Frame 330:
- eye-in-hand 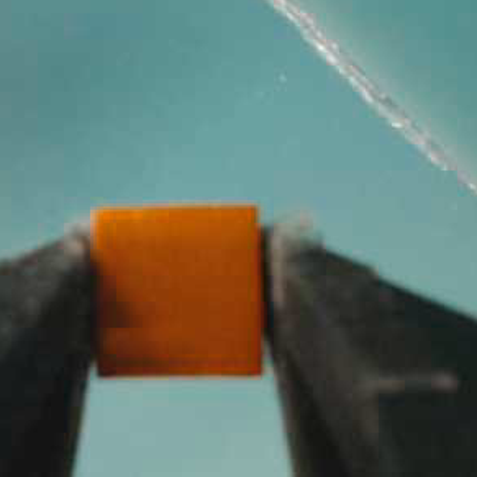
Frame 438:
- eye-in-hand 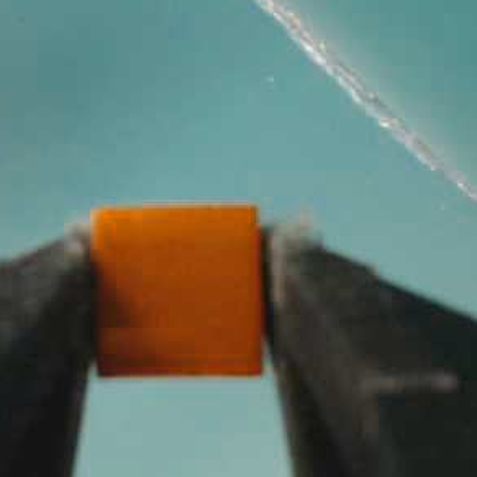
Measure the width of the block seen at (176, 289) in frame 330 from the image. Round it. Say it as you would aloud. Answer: two centimetres
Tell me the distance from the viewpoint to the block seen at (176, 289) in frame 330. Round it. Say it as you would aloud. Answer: fourteen centimetres
